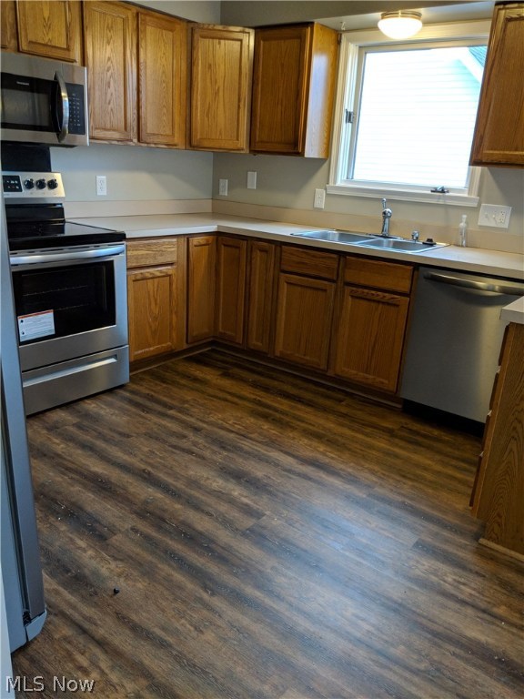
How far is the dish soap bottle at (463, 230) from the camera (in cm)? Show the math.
Opposite edges: (463, 214), (463, 247)
Real span ≈ 19.6 cm
Span in the image = 247 - 214 = 33 px
Focal length ≈ 540 px
Distance = focal length × real span / span in the image = 540 × 19.6 / 33 = 320.7 cm
